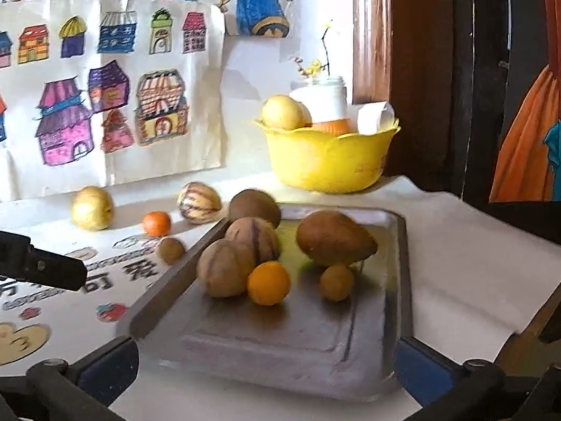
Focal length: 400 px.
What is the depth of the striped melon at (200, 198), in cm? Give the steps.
Real span ≈ 5.0 cm
Edges: (200, 181), (200, 224)
Apparent span = 224 − 181 = 43 px
Distance = focal length × real span / apparent span = 400 × 5.0 / 43 = 46.5 cm
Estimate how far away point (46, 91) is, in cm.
41.6
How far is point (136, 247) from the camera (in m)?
0.413
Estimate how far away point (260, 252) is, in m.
0.348
